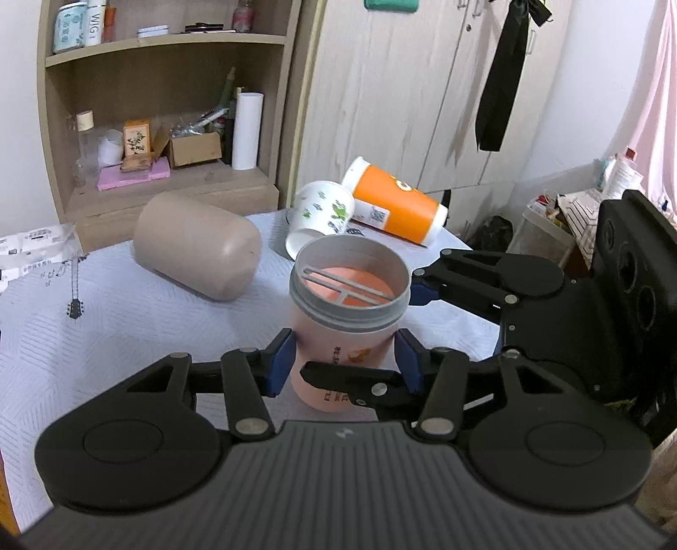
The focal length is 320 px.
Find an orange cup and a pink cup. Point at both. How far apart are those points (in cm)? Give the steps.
Orange cup: at (389, 205), depth ≈ 38.2 cm
Pink cup: at (349, 285), depth ≈ 16.0 cm
Difference in the image plane ≈ 9.7 cm
Depth difference = 38.2 - 16.0 = 22.2 cm
Distance = sqrt(difference in the image plane^2 + depth difference^2) = sqrt(9.7^2 + 22.2^2) = 24.2 cm
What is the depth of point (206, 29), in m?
0.49
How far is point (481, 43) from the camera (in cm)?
64.2
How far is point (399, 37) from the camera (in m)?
0.53
